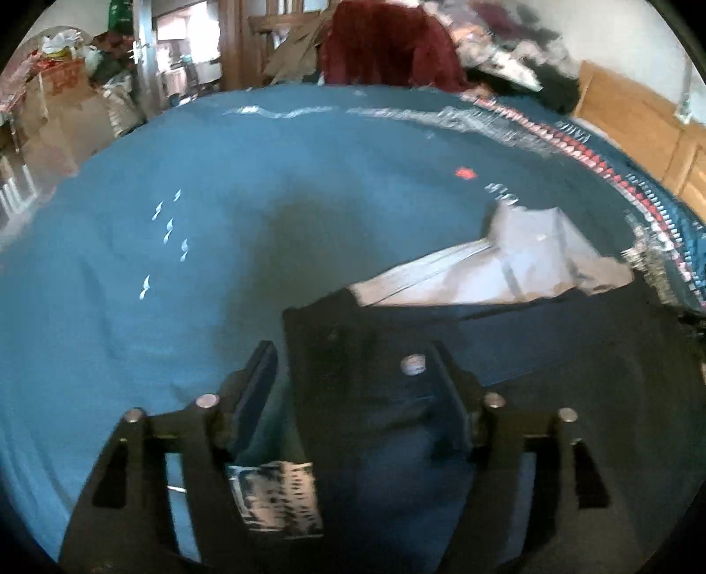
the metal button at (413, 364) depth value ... 143 mm
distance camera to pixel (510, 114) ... 688 mm
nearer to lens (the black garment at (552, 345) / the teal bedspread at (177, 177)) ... the black garment
